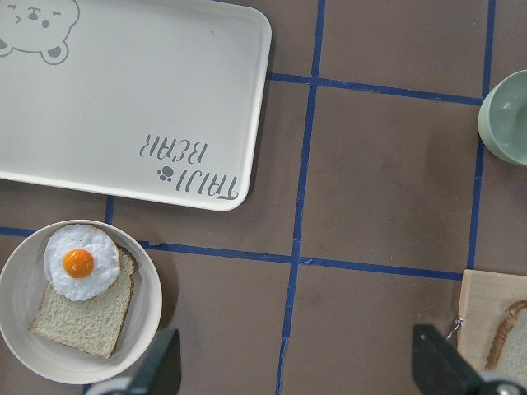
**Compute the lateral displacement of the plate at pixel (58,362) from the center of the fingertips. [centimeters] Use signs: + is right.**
-27.0

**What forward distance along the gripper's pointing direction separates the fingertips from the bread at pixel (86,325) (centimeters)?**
29.7

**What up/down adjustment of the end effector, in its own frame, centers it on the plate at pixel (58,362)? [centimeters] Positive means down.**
17.5

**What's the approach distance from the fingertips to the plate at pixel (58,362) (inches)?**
11.7

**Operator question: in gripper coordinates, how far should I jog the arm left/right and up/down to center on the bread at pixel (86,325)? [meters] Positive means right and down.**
(-0.232, 0.127)

